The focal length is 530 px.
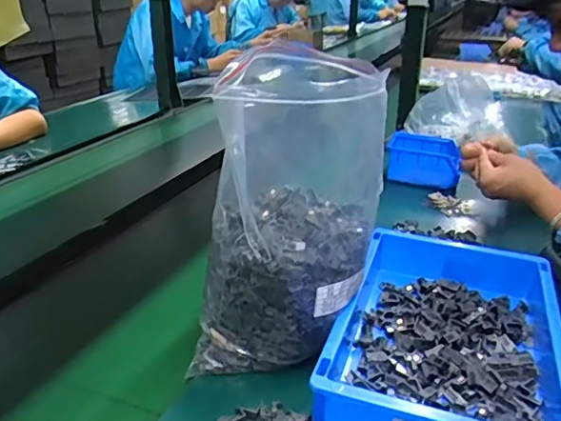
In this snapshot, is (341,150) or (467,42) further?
(467,42)

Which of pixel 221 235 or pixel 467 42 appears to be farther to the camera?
pixel 467 42

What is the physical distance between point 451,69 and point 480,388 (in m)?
1.77

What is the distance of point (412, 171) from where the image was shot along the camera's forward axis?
3.313 feet

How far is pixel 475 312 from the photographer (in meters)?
0.59

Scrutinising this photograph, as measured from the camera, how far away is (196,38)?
94.22 inches

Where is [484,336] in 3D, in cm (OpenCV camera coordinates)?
(21.7, 13.4, 56.8)

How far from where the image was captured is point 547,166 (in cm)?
98.3

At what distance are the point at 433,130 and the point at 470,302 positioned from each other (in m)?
0.61

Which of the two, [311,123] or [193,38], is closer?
[311,123]

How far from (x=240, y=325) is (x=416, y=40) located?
921mm

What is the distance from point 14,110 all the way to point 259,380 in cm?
110.6

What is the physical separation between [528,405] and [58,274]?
608 mm

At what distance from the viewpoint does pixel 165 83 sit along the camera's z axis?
1.55m

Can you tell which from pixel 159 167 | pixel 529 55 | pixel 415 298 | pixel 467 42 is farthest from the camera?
pixel 467 42

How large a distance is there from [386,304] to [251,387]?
19.4 centimetres

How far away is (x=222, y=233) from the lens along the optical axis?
0.52 m

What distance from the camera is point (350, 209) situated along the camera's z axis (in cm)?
57.2

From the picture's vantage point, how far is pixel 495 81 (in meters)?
1.97

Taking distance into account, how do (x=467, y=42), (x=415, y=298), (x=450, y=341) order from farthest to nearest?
(x=467, y=42) → (x=415, y=298) → (x=450, y=341)

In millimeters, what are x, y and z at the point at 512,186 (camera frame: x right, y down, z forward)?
(334, -35, 768)

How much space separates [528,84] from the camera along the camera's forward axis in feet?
6.15

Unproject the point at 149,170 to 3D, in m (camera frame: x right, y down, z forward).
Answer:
(-0.419, -0.126, 1.704)
